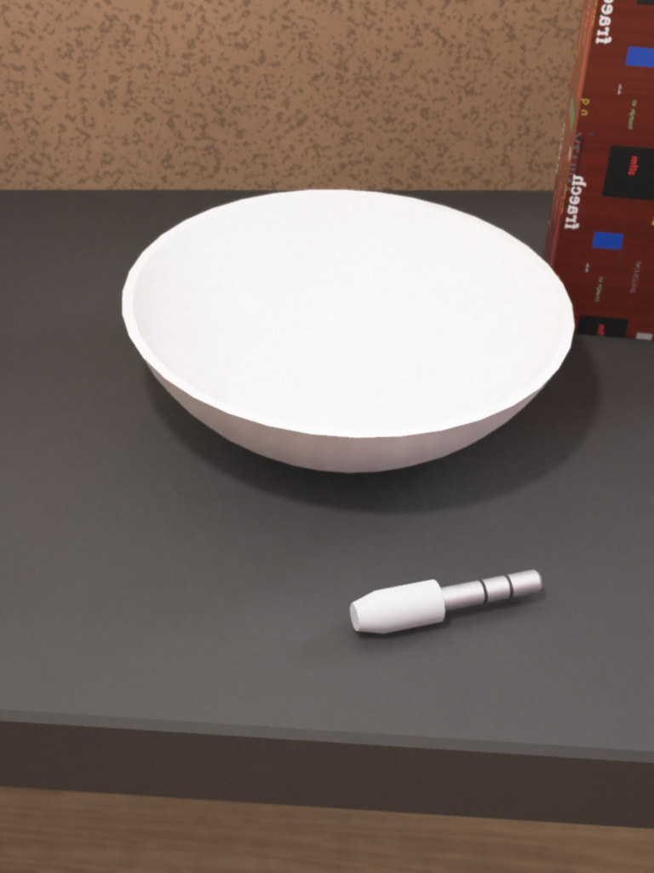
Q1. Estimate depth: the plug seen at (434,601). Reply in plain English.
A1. The depth at the plug seen at (434,601) is 0.377 meters.

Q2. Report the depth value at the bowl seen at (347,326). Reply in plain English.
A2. The camera is separated from the bowl seen at (347,326) by 0.488 meters.

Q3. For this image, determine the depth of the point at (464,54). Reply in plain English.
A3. In camera coordinates, the point at (464,54) has a depth of 0.542 meters.

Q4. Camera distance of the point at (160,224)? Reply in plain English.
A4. Relative to the camera, the point at (160,224) sits at a depth of 0.546 meters.

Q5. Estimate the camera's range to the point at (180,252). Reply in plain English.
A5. The camera sees the point at (180,252) at a depth of 0.464 meters.

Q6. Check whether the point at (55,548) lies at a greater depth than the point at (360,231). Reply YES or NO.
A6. NO

